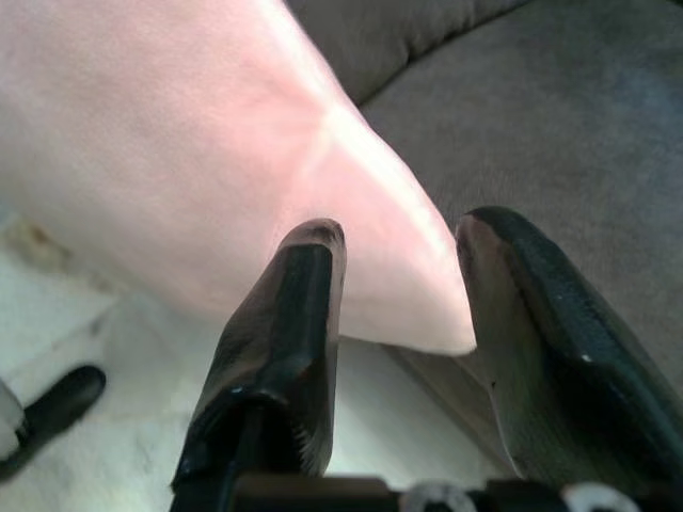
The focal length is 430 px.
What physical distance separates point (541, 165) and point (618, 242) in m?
0.088

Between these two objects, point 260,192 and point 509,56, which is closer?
point 260,192

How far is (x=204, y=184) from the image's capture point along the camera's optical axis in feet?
0.622

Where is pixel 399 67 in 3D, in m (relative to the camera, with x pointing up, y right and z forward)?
(0.172, 0.056, 0.414)

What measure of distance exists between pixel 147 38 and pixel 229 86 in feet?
0.109

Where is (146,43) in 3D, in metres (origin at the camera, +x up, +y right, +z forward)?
(0.076, -0.073, 0.161)

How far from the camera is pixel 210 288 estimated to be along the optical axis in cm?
23.4

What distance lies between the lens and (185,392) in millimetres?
668

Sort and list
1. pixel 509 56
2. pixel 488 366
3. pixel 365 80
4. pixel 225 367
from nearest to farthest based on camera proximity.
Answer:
pixel 225 367
pixel 488 366
pixel 365 80
pixel 509 56

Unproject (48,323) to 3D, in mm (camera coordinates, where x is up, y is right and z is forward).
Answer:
(-129, -482, 704)

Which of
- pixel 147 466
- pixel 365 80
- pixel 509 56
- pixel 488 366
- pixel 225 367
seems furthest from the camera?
pixel 147 466

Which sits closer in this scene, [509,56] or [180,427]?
[509,56]

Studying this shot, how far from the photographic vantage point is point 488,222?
0.086 metres

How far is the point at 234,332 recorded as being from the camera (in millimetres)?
64

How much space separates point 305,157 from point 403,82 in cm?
27.8

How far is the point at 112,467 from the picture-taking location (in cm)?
61.0

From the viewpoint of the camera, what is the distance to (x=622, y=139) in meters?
0.387

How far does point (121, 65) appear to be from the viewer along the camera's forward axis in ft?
0.537

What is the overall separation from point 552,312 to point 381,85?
386mm

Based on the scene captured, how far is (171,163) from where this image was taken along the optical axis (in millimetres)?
185

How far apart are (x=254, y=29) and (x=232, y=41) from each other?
0.010 meters

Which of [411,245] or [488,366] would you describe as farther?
[411,245]

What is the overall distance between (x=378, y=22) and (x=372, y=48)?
21mm
